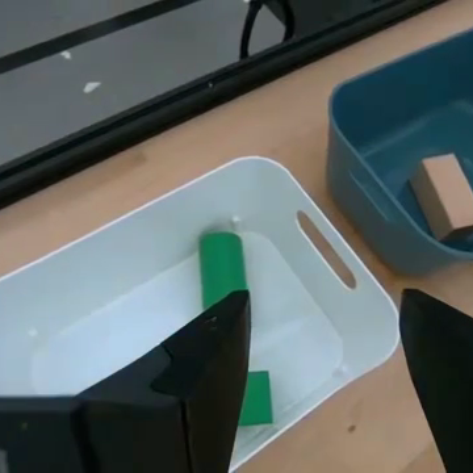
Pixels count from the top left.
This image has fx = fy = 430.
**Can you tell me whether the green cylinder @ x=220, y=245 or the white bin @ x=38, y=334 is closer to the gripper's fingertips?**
the green cylinder

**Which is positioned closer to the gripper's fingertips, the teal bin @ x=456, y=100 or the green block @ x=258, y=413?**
the green block

